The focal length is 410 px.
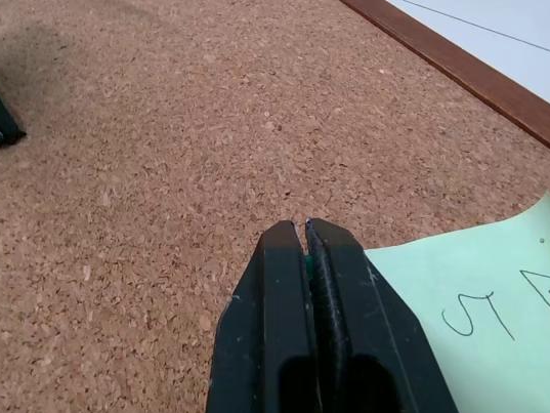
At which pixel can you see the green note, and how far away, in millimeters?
[495, 334], 92 millimeters

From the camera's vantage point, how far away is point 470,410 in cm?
8.1

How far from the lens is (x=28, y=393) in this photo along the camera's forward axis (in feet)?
0.280

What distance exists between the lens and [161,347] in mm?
92

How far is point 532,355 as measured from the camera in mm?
89

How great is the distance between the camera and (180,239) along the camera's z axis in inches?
4.37

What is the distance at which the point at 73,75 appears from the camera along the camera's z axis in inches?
6.41

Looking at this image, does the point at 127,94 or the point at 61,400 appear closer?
the point at 61,400

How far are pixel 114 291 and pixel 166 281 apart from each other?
0.043 ft

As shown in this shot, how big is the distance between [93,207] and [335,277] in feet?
0.262

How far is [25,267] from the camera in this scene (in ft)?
0.344

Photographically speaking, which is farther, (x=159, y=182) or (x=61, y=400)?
(x=159, y=182)

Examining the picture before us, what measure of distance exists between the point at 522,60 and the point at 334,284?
7.23 inches

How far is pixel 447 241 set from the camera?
111 mm

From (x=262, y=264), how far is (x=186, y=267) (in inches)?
1.43

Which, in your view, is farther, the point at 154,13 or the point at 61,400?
the point at 154,13

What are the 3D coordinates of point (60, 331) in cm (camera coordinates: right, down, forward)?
(-5.1, 3.0, 9.4)

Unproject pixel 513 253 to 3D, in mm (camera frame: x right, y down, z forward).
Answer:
(62, 12, 108)
